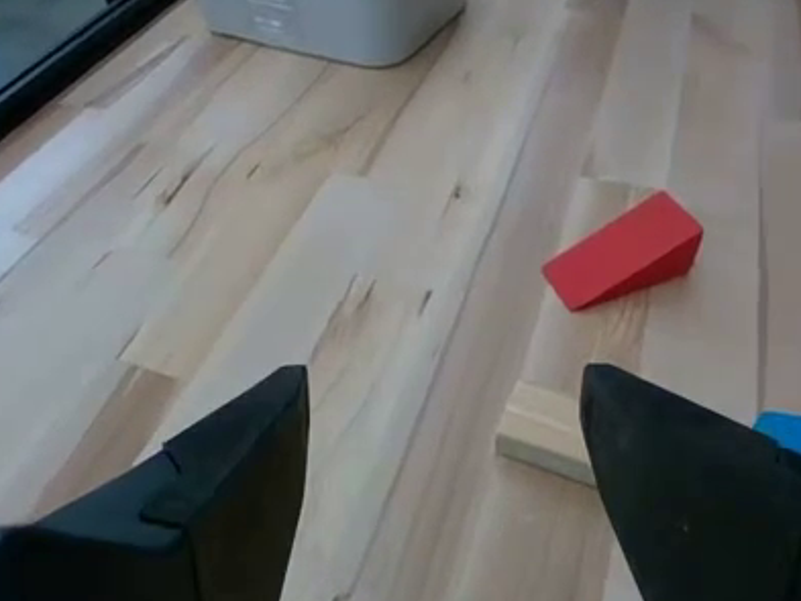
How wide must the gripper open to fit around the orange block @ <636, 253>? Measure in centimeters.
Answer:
Roughly 3 cm.
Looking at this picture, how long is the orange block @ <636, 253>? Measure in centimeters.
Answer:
Roughly 7 cm at its longest.
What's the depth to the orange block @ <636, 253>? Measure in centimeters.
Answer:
Approximately 28 cm.
